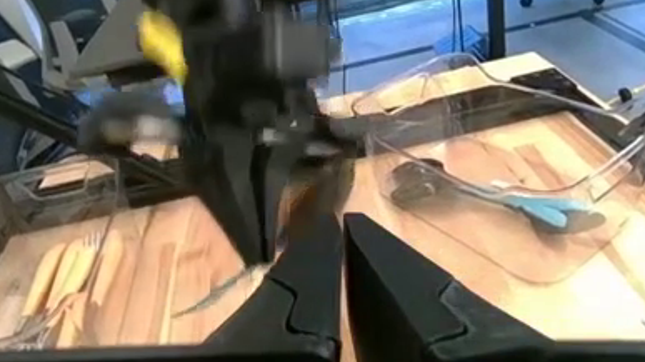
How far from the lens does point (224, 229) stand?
1.078 feet

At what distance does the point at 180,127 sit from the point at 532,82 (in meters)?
0.536

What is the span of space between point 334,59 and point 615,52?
9.060 feet

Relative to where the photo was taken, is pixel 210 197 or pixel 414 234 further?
pixel 414 234

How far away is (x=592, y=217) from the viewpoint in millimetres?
484

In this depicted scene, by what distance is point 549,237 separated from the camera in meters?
0.505

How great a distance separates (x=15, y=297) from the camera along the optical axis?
1.891ft

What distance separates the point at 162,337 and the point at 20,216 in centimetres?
28.8

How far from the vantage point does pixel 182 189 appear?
0.669m

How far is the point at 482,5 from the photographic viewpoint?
3089 millimetres

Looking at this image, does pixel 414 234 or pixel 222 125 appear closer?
pixel 222 125

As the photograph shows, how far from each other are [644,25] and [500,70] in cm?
254.6

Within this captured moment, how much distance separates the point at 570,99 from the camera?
2.202 ft

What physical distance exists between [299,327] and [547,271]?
1.518 feet

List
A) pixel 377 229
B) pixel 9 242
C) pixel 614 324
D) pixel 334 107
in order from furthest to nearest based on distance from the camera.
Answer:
pixel 334 107 → pixel 9 242 → pixel 614 324 → pixel 377 229

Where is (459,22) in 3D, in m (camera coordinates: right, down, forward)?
(0.798, -0.929, 3.122)

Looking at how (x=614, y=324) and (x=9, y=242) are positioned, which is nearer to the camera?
(x=614, y=324)

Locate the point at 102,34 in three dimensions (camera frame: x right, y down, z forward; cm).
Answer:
(-49.4, -32.9, 116.7)

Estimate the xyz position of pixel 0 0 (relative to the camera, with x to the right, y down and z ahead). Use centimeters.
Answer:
(-185.0, -103.2, 293.6)

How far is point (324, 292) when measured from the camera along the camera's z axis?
71 millimetres

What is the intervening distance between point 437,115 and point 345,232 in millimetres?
618

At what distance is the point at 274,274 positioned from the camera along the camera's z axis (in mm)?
76

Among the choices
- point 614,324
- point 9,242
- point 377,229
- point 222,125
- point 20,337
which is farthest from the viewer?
point 9,242
